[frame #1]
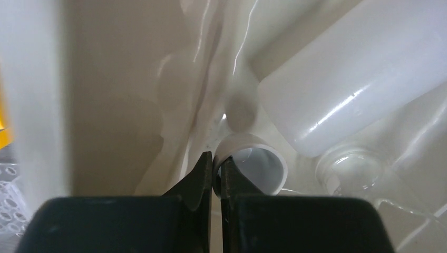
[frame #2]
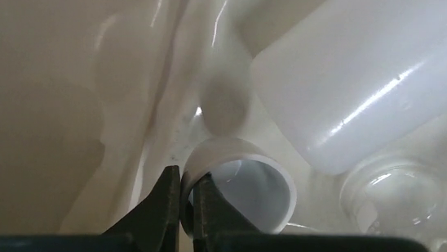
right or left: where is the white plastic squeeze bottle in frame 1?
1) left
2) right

2) right

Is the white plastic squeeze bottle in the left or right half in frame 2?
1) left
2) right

2) right

